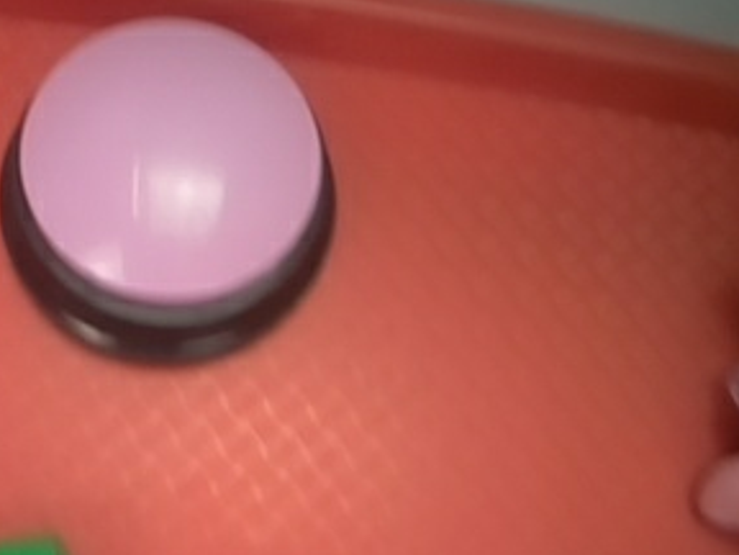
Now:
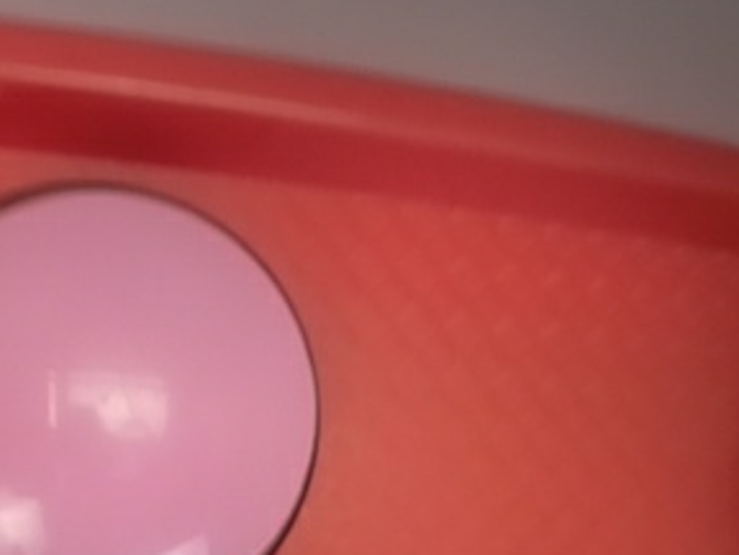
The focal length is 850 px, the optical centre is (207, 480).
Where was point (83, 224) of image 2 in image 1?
[165, 38]
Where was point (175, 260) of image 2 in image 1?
[226, 62]
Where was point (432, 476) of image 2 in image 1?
[431, 276]
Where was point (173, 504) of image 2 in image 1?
[213, 216]
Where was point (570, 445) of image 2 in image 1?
[550, 263]
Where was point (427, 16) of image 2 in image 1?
out of view
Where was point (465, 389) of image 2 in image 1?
[460, 212]
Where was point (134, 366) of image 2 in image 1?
[193, 124]
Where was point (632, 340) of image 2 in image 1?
[603, 187]
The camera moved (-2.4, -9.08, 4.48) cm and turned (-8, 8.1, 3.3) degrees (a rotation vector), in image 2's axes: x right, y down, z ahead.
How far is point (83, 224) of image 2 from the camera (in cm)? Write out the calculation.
In image 1: (165, 38)
Lens distortion: too large to triangulate
Depth ≈ 13.6 cm
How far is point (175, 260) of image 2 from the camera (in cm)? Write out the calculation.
In image 1: (226, 62)
Lens distortion: small
With the camera's turn undone = (226, 62) rotated by (8, -8.1, -3.3) degrees = (72, -99)
Shift in y = -99 − 260 = -359 px
Pixels from centre = -99 − 480 = -579 px
Depth = (focal length × move down − pixels from centre × move ahead) ÷ shift = (850 × (-9.08) − (-579) × 4.48) ÷ (-359) = (-7718 − (-2593.92)) ÷ (-359) = -5124.08 ÷ (-359) = 14.3 cm
